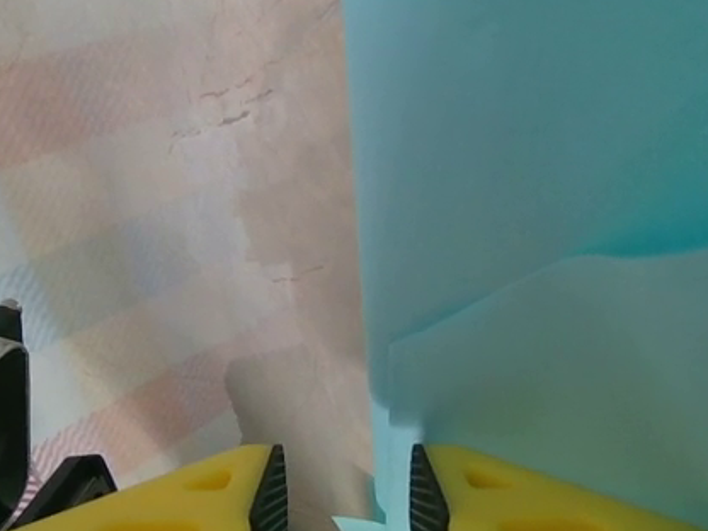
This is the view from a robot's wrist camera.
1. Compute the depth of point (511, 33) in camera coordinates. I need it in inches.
2.3 inches
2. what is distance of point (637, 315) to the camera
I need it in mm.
63 millimetres
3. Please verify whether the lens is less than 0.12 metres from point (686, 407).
Yes
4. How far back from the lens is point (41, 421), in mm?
431 millimetres
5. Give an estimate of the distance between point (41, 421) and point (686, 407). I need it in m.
0.444 metres
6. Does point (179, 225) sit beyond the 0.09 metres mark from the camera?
Yes
